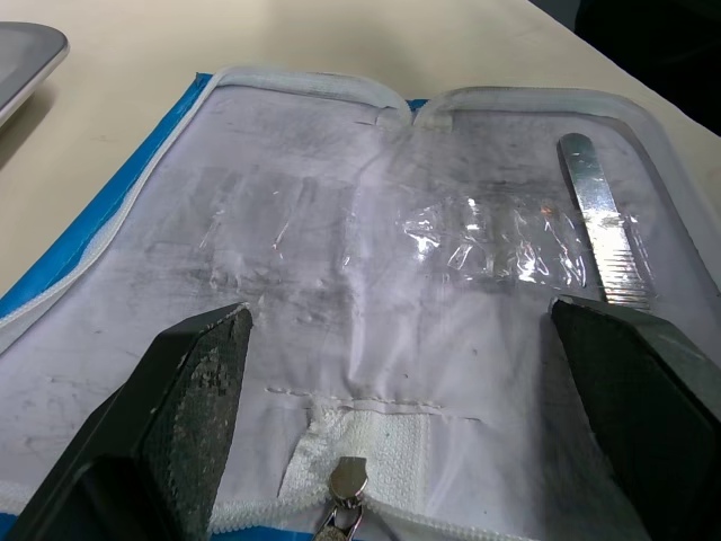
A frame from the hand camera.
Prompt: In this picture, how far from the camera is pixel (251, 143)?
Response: approximately 15.3cm

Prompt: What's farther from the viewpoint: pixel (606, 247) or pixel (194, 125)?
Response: pixel (194, 125)

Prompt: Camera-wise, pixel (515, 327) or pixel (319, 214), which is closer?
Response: pixel (515, 327)

